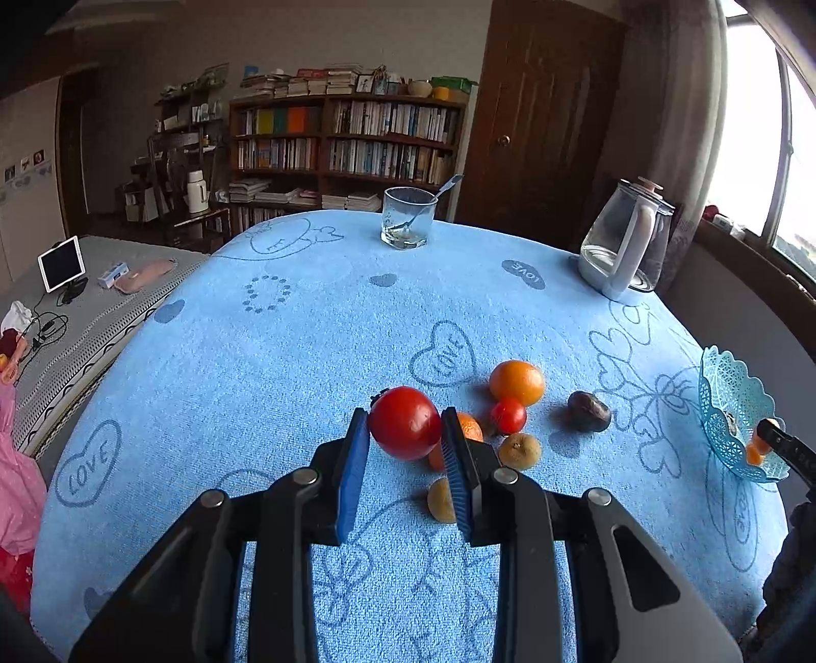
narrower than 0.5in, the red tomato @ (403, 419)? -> No.
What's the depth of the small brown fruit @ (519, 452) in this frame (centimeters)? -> Approx. 18.6cm.
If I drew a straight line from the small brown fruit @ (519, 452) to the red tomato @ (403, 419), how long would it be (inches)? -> Approx. 4.5in.
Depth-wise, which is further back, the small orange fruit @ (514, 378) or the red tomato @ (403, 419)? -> The small orange fruit.
